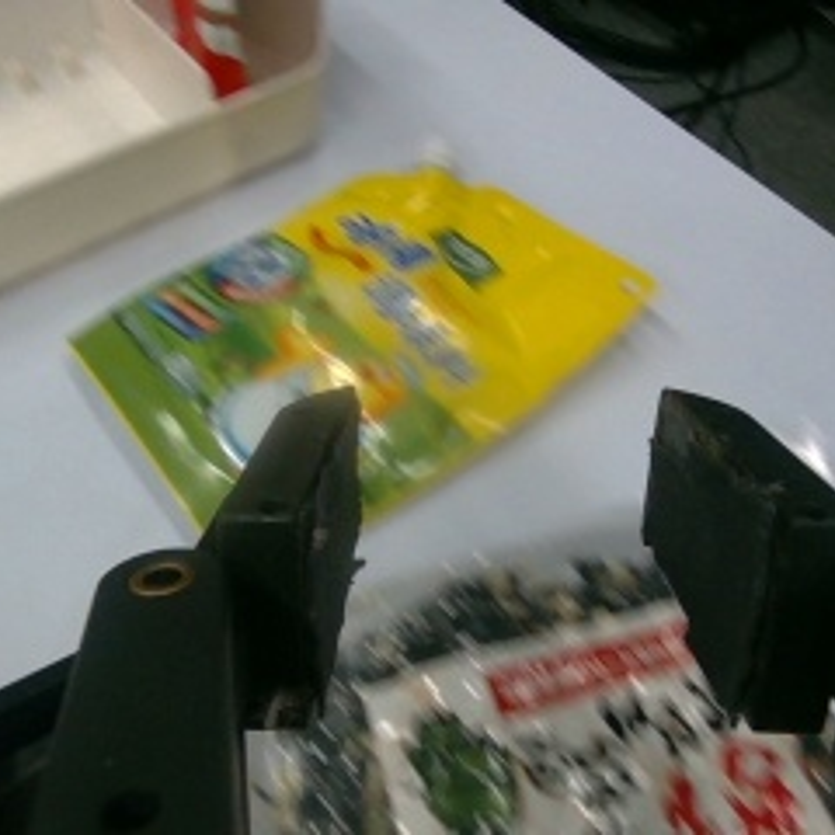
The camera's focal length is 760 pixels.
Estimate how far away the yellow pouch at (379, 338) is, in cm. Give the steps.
Real size ~ 20.4 cm
Edge pixels: (146, 466), (574, 233)
Size in pixels = sqrt((574 - 146)**2 + (466 - 233)**2) = 487 px
Distance = focal length * real size / size in pixels = 760 * 20.4 / 487 = 31.8 cm
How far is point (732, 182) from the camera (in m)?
0.39
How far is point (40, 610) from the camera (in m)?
0.25
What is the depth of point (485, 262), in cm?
33.2
